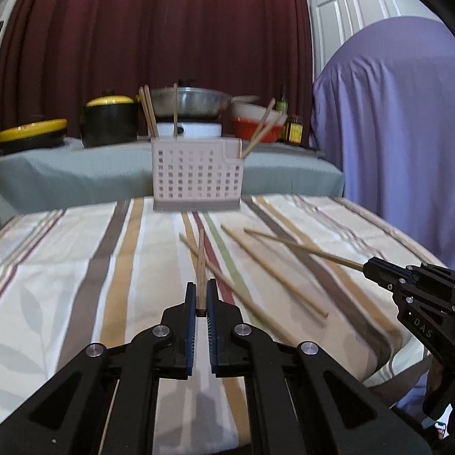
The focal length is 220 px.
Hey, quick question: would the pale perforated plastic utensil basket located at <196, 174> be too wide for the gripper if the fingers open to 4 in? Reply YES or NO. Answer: YES
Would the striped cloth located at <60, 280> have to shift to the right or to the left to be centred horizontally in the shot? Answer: right
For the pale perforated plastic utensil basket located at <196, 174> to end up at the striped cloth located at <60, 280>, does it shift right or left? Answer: left
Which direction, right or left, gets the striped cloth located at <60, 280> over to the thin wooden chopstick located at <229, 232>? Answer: right
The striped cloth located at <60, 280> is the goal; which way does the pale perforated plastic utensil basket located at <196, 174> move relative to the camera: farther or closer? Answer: closer
